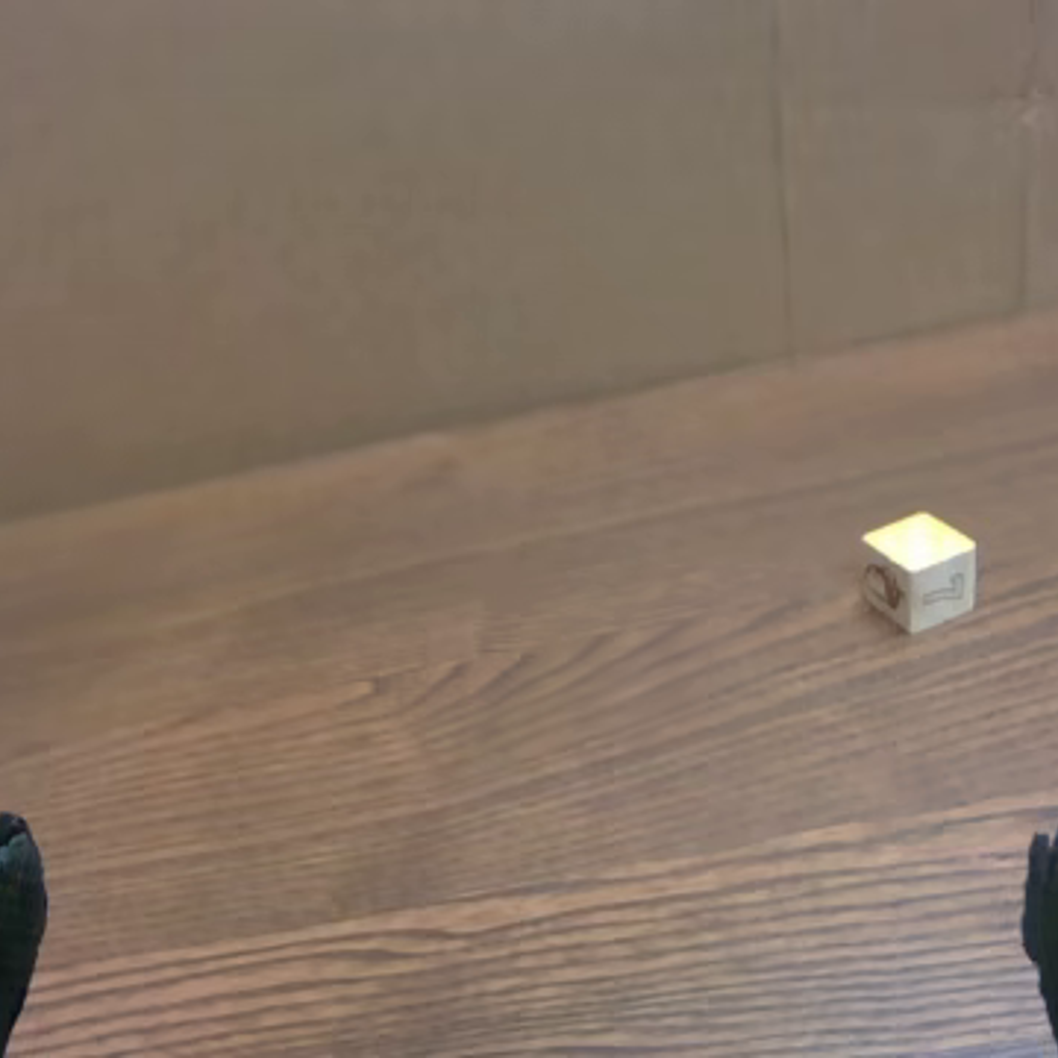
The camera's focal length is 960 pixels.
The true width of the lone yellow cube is 1.6 inches.
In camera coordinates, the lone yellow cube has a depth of 13.8 inches.
